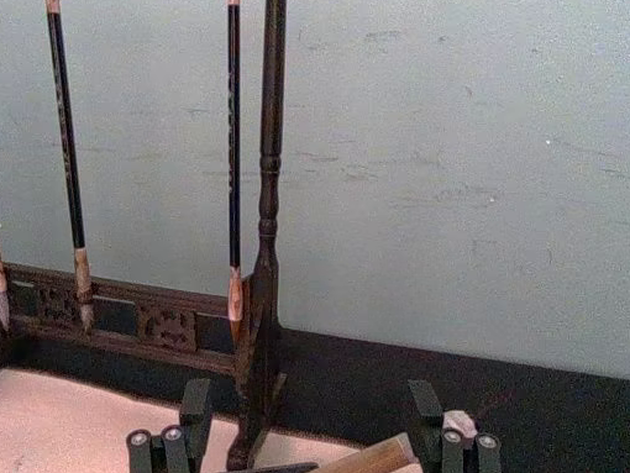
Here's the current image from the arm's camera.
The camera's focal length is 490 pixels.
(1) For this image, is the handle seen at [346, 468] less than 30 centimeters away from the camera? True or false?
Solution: true
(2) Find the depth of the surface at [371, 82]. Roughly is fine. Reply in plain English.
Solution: About 42 centimeters from the camera.
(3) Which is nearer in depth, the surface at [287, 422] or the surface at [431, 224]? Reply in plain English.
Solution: The surface at [287, 422] is the nearer one.
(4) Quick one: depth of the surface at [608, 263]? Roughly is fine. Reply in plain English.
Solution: Maybe 43 centimeters.
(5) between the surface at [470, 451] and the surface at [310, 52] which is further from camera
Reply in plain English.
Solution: Farther: the surface at [310, 52]
